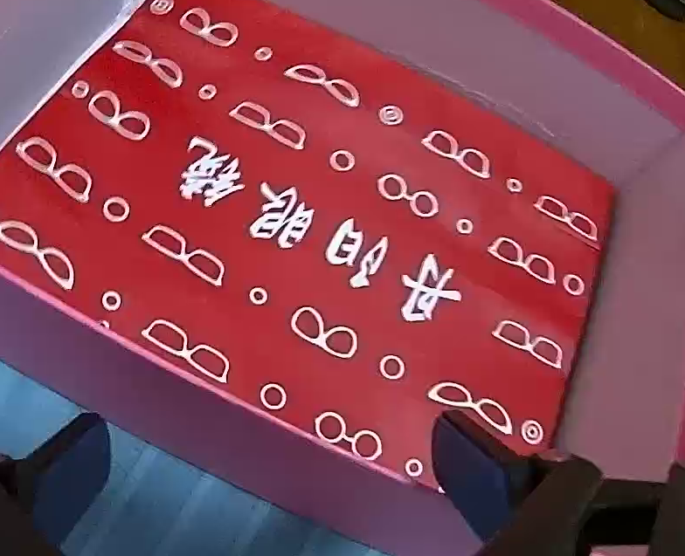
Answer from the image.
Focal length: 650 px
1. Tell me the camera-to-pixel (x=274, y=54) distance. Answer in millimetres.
294 millimeters.
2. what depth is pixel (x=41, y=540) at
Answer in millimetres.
71 millimeters.
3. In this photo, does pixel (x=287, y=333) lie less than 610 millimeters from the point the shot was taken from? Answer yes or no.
Yes.
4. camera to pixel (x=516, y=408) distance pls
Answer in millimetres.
254 millimeters.
